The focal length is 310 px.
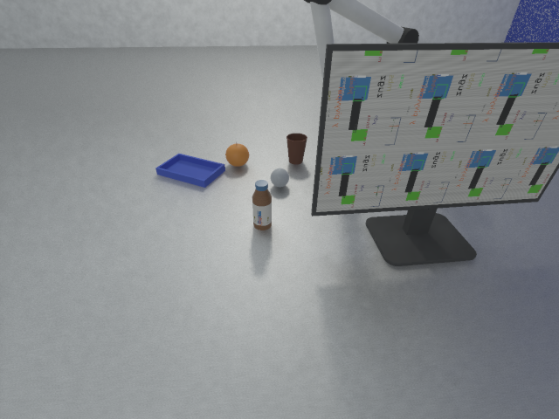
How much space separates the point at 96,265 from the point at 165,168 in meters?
0.423

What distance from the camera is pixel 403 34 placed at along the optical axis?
2.594 feet

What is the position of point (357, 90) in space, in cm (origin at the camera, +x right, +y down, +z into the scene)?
(13.2, -20.2, 53.0)

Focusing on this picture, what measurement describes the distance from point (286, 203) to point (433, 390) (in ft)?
1.776

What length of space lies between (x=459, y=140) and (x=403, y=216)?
0.860ft

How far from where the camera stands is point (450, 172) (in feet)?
2.151

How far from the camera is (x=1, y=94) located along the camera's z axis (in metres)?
1.644

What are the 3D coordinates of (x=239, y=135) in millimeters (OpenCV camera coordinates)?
(-159, -296, 1255)

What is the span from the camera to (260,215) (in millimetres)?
759

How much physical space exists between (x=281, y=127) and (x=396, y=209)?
2.487 feet

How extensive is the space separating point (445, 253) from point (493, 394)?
0.300 m

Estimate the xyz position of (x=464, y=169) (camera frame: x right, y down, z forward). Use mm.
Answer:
(387, -83, 656)

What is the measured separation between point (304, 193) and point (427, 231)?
34.5 centimetres

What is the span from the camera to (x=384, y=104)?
550 millimetres

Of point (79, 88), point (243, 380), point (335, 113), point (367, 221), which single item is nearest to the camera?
point (243, 380)

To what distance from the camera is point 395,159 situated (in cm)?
62.1

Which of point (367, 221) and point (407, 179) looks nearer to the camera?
point (407, 179)

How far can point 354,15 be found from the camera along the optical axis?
28.67 inches

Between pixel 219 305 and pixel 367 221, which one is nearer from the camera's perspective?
pixel 219 305

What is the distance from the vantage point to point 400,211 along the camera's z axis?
85.8cm

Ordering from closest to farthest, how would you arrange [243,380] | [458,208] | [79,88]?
[243,380] → [458,208] → [79,88]

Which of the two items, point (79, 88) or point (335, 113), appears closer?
point (335, 113)

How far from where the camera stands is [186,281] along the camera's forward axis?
65.4cm
